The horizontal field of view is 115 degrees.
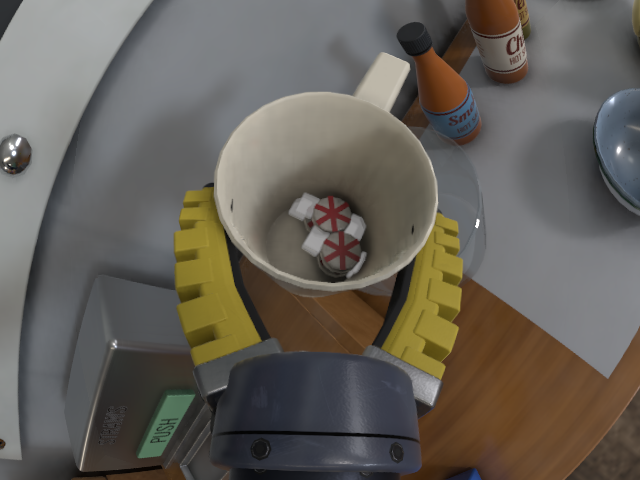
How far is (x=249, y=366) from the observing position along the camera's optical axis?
0.202 ft

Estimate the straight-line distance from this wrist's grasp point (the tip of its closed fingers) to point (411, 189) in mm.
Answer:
41

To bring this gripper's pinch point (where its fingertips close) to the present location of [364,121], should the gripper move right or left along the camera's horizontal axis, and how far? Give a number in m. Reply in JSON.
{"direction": "right", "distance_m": 0.018}

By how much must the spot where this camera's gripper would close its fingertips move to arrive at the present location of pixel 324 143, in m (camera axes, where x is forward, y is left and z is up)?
(0.023, -0.001, 0.042)

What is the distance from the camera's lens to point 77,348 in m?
0.234

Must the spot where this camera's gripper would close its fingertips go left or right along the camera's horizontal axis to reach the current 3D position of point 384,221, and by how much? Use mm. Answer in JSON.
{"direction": "right", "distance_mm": 31}

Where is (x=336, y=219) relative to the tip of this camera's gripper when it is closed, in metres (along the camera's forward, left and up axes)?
(0.051, -0.008, 0.008)

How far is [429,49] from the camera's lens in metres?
0.233

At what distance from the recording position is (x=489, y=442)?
0.239 metres

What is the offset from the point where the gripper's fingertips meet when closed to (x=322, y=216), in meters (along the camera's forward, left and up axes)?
(0.050, -0.001, 0.009)

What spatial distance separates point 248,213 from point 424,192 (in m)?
0.077

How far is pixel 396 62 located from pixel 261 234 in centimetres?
11.4

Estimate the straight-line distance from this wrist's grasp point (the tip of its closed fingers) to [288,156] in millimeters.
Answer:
47

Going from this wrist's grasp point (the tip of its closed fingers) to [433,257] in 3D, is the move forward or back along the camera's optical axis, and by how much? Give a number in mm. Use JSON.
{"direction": "back", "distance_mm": 20}

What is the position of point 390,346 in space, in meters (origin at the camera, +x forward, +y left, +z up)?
(0.078, -0.018, -0.028)

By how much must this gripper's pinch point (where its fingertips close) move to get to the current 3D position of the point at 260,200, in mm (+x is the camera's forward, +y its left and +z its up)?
(33, 30, 16)

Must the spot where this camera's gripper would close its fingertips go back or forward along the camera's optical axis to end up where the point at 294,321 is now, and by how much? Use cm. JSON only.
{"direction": "forward", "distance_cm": 15.5}

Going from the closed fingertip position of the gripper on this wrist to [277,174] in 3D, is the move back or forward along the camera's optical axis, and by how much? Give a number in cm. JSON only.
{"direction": "forward", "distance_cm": 3.3}

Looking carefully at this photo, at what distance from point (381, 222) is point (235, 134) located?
3.25 inches

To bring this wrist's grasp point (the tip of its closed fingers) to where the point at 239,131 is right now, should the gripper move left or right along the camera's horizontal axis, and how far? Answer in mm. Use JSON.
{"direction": "left", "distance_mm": 30}
